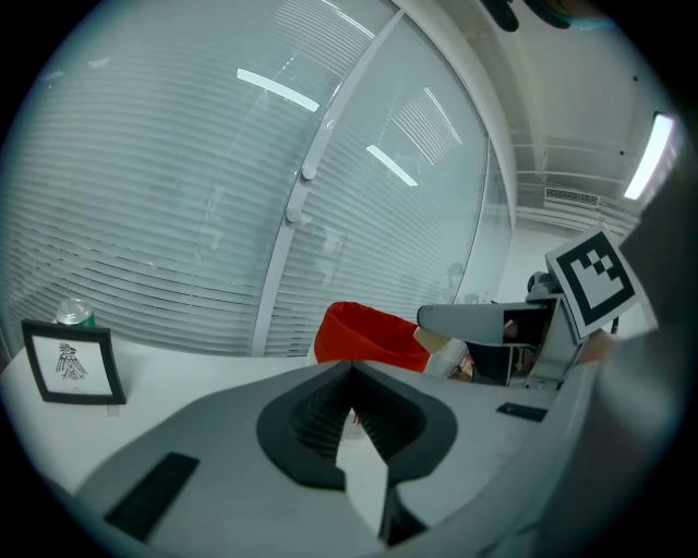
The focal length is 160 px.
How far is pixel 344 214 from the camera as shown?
0.404 meters

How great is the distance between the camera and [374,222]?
464mm

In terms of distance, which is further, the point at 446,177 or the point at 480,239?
the point at 480,239

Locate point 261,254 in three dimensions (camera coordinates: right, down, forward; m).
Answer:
(-0.184, -0.047, 0.325)

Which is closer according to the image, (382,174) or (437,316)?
(437,316)

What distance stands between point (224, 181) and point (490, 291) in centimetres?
260.1

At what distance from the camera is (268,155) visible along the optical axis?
0.273 metres

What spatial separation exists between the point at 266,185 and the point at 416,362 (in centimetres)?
39.8

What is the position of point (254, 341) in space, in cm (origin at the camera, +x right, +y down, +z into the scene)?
(-22.1, 15.5, 34.5)

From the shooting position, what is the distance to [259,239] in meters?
0.314

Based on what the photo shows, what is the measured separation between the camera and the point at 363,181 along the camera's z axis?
1.336 ft

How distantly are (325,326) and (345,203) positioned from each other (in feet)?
1.024

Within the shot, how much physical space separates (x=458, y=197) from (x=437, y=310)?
0.891m

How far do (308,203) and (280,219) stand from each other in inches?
2.84

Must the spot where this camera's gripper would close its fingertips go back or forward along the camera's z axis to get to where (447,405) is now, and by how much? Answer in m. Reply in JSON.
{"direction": "back", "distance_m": 0.062}

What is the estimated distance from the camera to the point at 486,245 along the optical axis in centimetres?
117.6

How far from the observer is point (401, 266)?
586 mm

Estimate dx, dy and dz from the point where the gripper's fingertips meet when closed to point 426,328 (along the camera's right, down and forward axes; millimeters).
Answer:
(64, -6, 26)

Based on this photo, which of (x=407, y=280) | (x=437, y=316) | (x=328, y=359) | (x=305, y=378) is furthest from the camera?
(x=407, y=280)

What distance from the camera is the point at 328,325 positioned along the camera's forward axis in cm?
21.3

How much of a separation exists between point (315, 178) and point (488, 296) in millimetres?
2391

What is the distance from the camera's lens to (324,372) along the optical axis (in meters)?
0.086

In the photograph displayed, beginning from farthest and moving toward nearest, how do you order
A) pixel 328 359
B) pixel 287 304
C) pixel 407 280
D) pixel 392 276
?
pixel 407 280, pixel 392 276, pixel 287 304, pixel 328 359

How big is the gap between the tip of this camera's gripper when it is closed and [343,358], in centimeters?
9.1

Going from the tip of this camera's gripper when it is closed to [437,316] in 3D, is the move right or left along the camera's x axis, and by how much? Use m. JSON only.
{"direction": "right", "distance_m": 0.069}

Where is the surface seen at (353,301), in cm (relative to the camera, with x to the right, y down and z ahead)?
(1.9, 7.7, 50.1)
